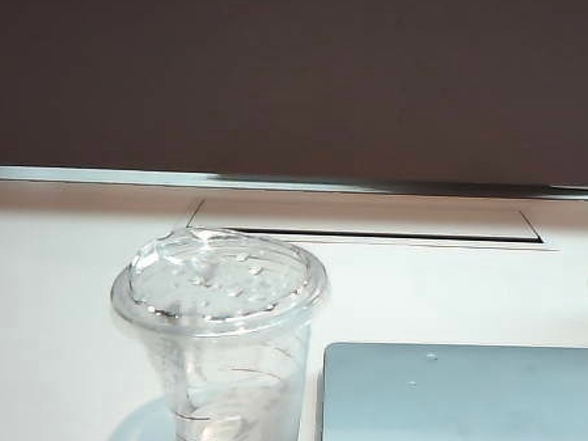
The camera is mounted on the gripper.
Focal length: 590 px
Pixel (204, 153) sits 736 millimeters from the camera.
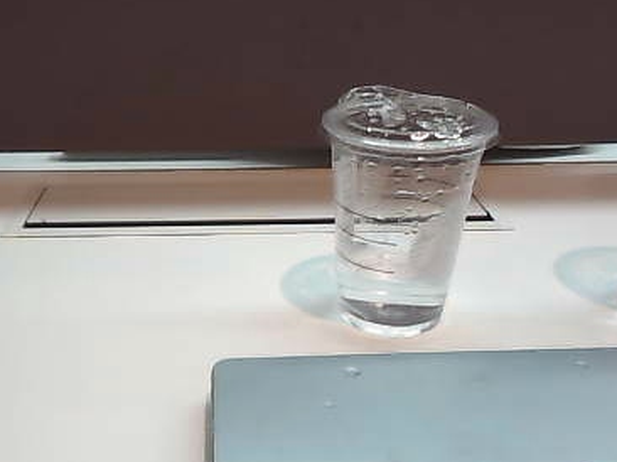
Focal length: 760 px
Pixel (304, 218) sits 623 millimeters from the camera.
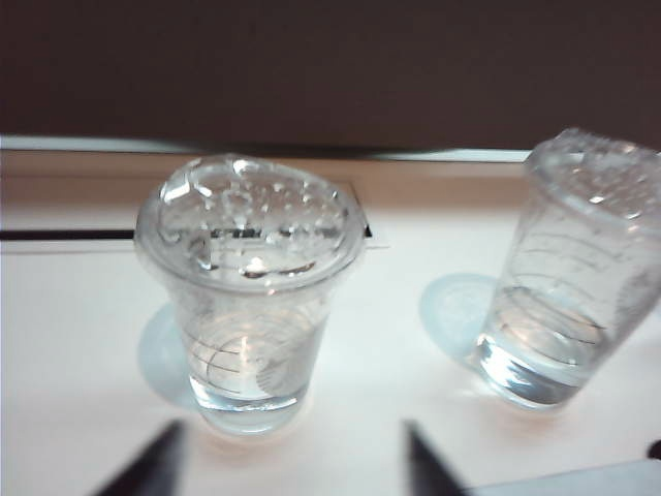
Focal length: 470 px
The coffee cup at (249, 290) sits 177 millimeters from the camera.
